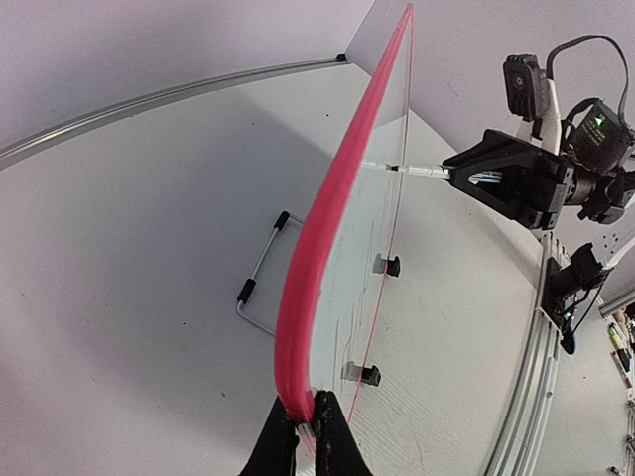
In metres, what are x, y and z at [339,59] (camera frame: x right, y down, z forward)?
(0.090, -0.499, 0.888)

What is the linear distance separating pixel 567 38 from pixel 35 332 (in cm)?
102.2

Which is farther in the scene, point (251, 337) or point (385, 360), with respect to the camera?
point (385, 360)

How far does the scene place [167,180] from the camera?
1.295ft

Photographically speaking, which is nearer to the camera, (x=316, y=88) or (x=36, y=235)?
(x=36, y=235)

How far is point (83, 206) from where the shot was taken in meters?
0.33

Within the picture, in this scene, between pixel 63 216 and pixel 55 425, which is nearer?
pixel 55 425

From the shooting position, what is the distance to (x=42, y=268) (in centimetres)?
27.0

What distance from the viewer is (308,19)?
25.41 inches

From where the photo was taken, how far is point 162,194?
1.250 ft

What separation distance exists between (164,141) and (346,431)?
1.475ft

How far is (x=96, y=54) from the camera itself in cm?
35.4

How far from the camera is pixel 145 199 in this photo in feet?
1.21

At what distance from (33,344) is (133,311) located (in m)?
0.11

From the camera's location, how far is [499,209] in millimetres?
261

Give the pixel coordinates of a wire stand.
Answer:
(245, 291)

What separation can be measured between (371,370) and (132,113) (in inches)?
18.61

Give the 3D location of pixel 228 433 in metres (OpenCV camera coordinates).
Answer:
(-0.073, 0.185, 0.267)
